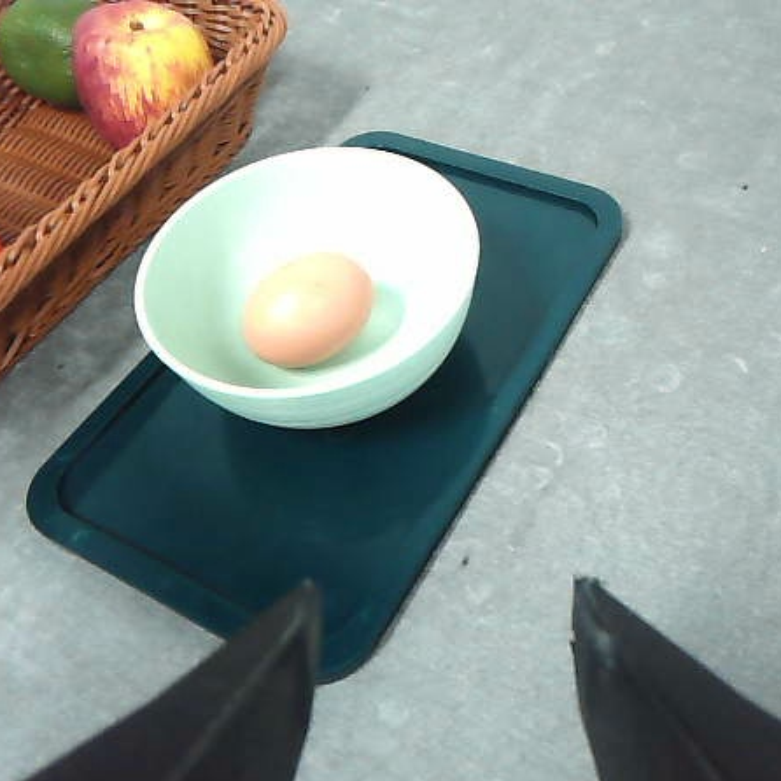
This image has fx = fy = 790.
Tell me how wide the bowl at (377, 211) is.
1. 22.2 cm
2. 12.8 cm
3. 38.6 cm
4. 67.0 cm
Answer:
2
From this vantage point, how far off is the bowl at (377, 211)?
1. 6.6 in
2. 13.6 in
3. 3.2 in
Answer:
2
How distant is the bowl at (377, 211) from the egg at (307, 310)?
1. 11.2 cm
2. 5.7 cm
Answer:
2
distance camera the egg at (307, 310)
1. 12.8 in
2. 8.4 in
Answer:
1
